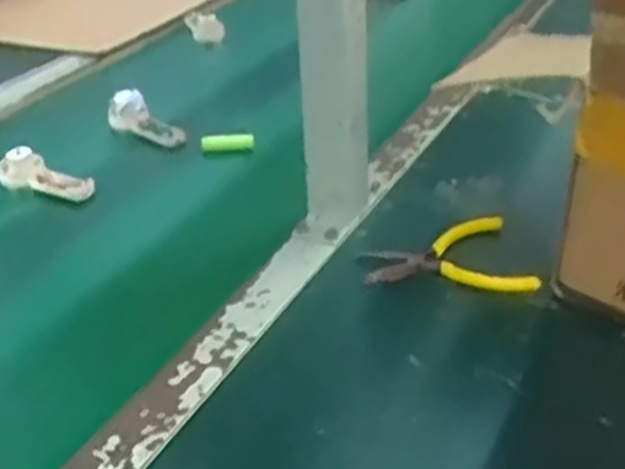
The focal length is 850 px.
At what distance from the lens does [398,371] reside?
533 millimetres

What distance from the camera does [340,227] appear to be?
680mm

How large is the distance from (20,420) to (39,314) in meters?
0.093

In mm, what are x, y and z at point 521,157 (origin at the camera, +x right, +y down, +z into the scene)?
(197, -72, 802)

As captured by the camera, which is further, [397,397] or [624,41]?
[397,397]

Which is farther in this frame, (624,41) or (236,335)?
(236,335)

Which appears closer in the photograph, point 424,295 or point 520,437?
point 520,437

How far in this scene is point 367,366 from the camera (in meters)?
0.537

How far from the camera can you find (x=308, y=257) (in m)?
0.634

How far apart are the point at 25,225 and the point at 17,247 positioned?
0.019 m

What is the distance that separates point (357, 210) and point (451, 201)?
0.079m

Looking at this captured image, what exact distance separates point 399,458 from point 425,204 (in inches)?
10.47

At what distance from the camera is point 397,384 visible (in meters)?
0.523

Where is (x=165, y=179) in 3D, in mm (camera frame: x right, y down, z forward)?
(-133, -49, 777)

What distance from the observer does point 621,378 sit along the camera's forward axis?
0.518 meters

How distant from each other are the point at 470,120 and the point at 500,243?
193mm

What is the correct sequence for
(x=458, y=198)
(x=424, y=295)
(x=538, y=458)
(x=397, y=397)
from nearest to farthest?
(x=538, y=458), (x=397, y=397), (x=424, y=295), (x=458, y=198)

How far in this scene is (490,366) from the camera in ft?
1.725

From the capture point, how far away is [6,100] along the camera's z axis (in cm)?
89.8

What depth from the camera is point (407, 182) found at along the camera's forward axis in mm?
716

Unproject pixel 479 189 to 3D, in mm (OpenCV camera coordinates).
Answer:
(138, -37, 705)

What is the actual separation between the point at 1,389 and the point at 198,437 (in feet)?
1.081

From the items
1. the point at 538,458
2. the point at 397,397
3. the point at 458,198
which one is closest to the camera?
the point at 538,458
